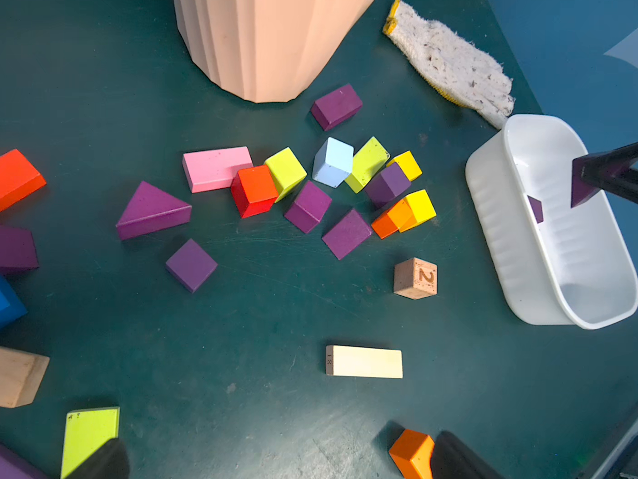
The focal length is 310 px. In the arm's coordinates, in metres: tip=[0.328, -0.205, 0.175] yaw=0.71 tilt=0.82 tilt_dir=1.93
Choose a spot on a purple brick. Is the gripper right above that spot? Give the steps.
Purple brick: at (351, 230)
Going straight down, the gripper lands at: (205, 398)
Error right in the picture ≈ 0.128 m
Error up in the picture ≈ 0.139 m
Picture right, in the arm's axes = (cos(yaw), sin(yaw)) = (cos(0.71), sin(0.71)) = (0.758, 0.652)
Picture up, in the arm's axes = (-sin(yaw), cos(yaw)) = (-0.652, 0.758)
Move = error right × picture right + error up × picture up = 0.128 × (0.758, 0.652) + 0.139 × (-0.652, 0.758) = (0.006, 0.189) m
Target = tip + move = (0.328, -0.205) + (0.006, 0.189) = (0.334, -0.016) m
Distance to move = √(0.006² + 0.189²) = 0.189 m
Lined up (within 0.02 m)? 0.189 ≥ 0.02, so no
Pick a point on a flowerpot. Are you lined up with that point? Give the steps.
Flowerpot: at (263, 37)
Going straight down, the gripper lands at: (205, 398)
Error right in the picture ≈ 0.016 m
Error up in the picture ≈ 0.249 m
Picture right, in the arm's axes = (cos(yaw), sin(yaw)) = (cos(0.71), sin(0.71)) = (0.758, 0.652)
Picture up, in the arm's axes = (-sin(yaw), cos(yaw)) = (-0.652, 0.758)
Move = error right × picture right + error up × picture up = 0.016 × (0.758, 0.652) + 0.249 × (-0.652, 0.758) = (-0.150, 0.199) m
Target = tip + move = (0.328, -0.205) + (-0.150, 0.199) = (0.178, -0.006) m
Distance to move = √((-0.150)² + 0.199²) = 0.249 m
Lined up (within 0.02 m)? 0.249 ≥ 0.02, so no
